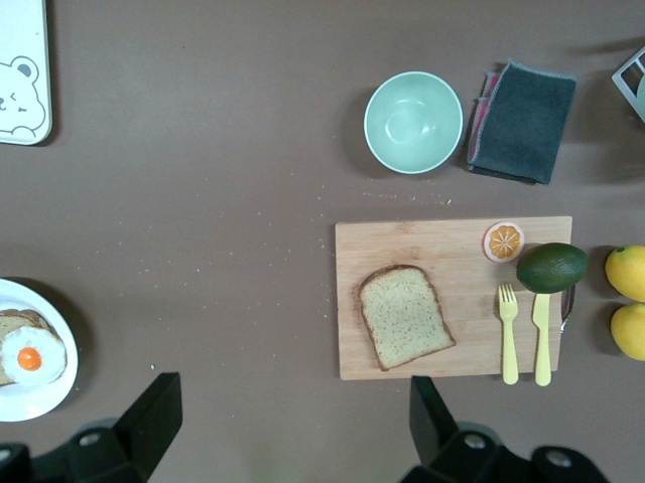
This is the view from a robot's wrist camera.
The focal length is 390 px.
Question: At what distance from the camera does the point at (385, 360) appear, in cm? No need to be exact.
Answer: roughly 55 centimeters

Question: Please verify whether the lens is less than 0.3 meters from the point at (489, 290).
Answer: no

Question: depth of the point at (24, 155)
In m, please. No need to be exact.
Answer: roughly 0.53 meters

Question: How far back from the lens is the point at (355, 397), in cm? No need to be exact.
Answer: roughly 60 centimeters

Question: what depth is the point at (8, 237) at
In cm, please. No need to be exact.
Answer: roughly 55 centimeters

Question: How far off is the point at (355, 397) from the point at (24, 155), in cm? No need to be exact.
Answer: roughly 59 centimeters

